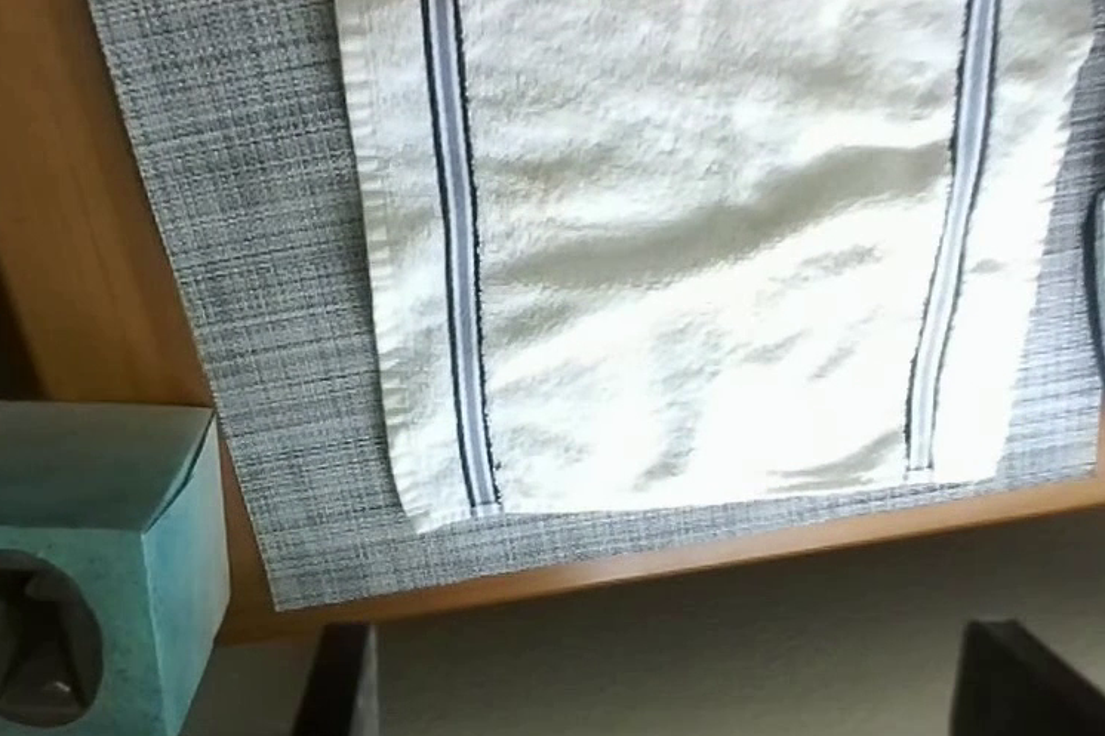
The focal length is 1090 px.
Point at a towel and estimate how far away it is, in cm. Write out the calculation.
Pixel: (704, 182)
Opposite edges: (368, 257), (1039, 257)
Span in the image = 1039 - 368 = 671 px
Actual span ≈ 31.5 cm
Distance from the camera = focal length · actual span / span in the image = 1090 · 31.5 / 671 = 51.2 cm
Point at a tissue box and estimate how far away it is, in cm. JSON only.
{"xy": [46, 545], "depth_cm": 42.9}
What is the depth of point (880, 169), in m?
0.490
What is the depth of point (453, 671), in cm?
65.8
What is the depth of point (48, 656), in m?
0.463
